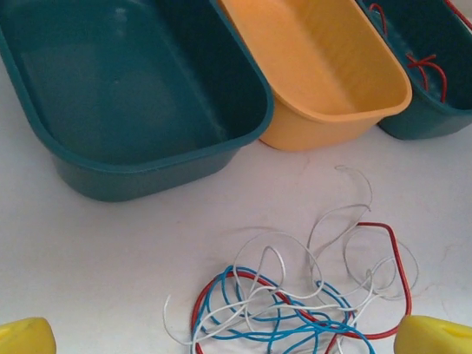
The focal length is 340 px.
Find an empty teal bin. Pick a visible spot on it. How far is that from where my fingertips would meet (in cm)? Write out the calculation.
Where the fingertips would meet: at (224, 334), depth ≈ 9.4 cm
Empty teal bin: at (156, 165), depth ≈ 19.3 cm
Ahead = object depth - fingertip depth = 19.3 - 9.4 = 9.9 cm
Right of the fingertips ≈ -3.7 cm
Down from the fingertips ≈ -5.9 cm
Straight-line distance = sqrt(ahead^2 + right^2 + down^2) = sqrt(9.9^2 + (-3.7)^2 + (-5.9)^2) = 12.1 cm
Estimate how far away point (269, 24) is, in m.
0.39
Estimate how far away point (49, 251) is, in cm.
21.7
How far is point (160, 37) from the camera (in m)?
0.33
